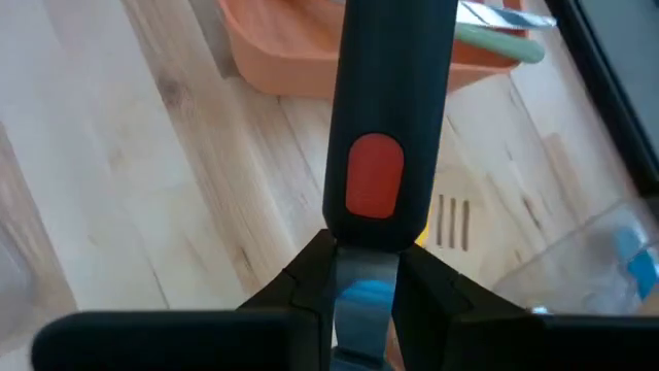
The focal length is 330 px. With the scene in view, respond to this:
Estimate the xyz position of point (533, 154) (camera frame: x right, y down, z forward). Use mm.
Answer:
(195, -31, 320)

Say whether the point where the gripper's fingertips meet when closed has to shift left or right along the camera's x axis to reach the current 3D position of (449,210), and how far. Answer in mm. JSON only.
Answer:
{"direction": "right", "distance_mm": 89}

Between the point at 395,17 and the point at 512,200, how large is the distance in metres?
0.280

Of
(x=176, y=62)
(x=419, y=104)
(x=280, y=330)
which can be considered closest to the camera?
(x=280, y=330)

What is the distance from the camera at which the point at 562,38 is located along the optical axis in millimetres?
360

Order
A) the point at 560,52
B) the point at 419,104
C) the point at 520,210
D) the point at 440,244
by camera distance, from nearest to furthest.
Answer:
1. the point at 419,104
2. the point at 440,244
3. the point at 520,210
4. the point at 560,52

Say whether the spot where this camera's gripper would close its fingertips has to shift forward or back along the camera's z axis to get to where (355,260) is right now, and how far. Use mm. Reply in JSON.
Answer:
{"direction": "back", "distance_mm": 22}

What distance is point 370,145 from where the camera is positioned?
7.7 centimetres

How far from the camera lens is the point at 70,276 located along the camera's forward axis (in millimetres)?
196

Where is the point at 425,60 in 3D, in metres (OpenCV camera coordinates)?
(0.021, -0.027, 0.073)

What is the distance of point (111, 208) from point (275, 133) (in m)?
0.117

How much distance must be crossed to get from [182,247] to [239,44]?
13.0cm

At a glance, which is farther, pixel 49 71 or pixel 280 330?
pixel 49 71

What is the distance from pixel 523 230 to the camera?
0.300m

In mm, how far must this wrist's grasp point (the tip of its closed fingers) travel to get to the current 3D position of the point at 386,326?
27

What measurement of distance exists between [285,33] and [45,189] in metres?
0.192

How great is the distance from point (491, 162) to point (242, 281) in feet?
0.773

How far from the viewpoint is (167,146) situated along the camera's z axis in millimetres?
224

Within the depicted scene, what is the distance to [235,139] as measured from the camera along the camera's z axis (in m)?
0.238

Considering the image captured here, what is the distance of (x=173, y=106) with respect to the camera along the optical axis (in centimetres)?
23.0

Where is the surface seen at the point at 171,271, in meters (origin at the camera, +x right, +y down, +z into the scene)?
(-0.101, 0.054, 0.212)

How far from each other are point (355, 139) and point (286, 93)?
178 millimetres

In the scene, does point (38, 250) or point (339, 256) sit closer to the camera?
point (339, 256)

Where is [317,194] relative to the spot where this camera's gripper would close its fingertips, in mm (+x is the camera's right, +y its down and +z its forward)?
(-20, -13, 140)

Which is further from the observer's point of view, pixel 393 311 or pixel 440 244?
pixel 440 244

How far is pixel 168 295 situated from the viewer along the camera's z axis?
209 millimetres

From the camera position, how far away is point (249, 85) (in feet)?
0.813
